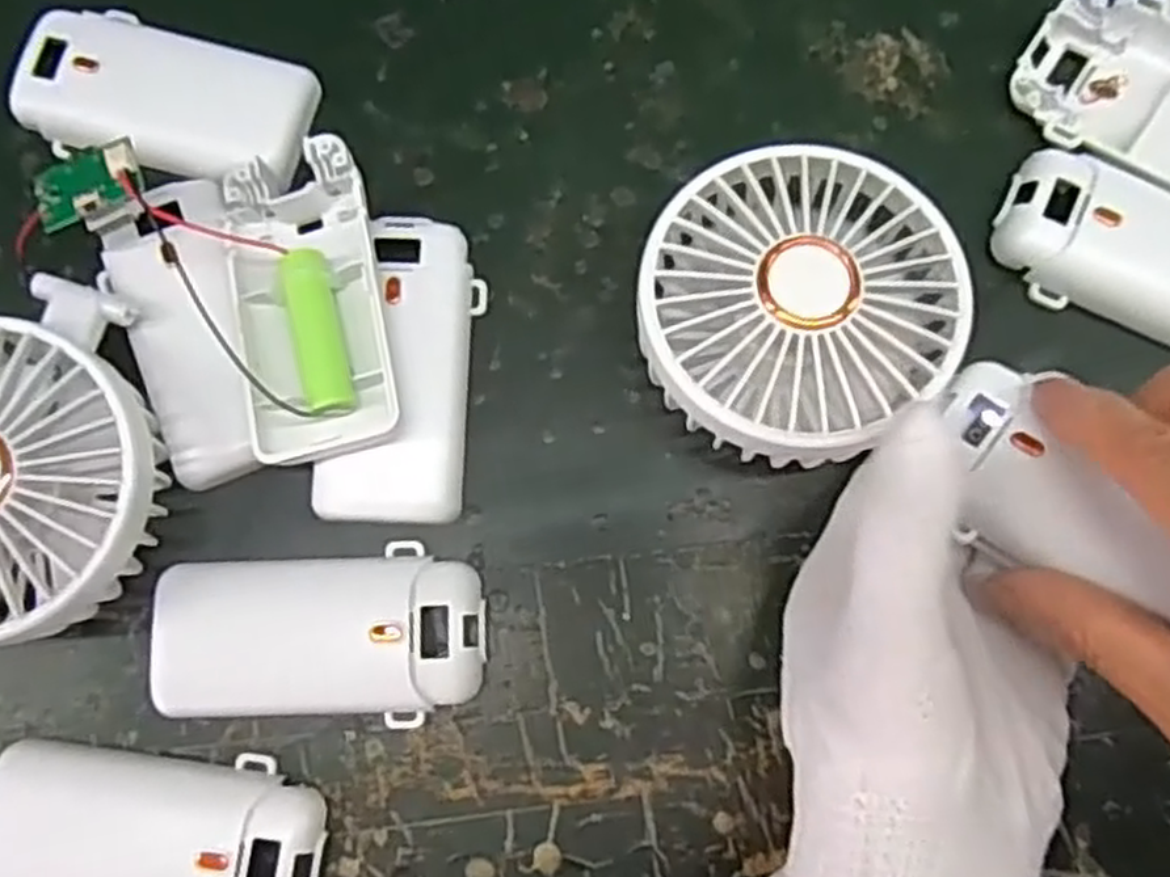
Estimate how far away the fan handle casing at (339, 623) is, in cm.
28.7
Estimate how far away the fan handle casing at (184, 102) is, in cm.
32.2
